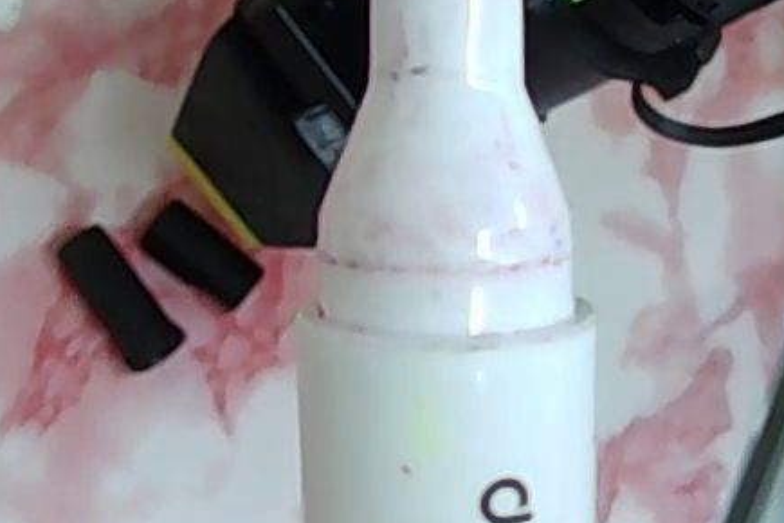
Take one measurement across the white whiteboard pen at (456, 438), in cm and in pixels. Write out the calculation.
True size ~ 1.5 cm
Opposite edges: (301, 441), (593, 436)
Apparent size = sqrt((593 - 301)**2 + (441 - 436)**2) = 292 px
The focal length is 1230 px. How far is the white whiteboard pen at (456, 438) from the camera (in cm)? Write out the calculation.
Depth = focal length * true size / apparent size = 1230 * 1.5 / 292 = 6.3 cm
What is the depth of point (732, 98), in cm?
42.6
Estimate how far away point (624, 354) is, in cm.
35.6
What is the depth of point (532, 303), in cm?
6.0
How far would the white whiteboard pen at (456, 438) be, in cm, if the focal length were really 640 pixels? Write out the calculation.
Depth = focal length * true size / apparent size = 640 * 1.5 / 292 = 3.3 cm
